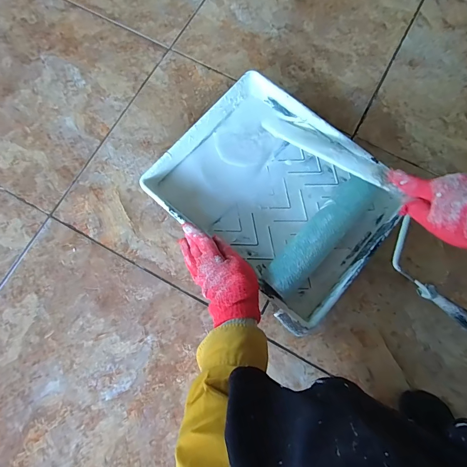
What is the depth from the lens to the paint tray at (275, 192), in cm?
54.1
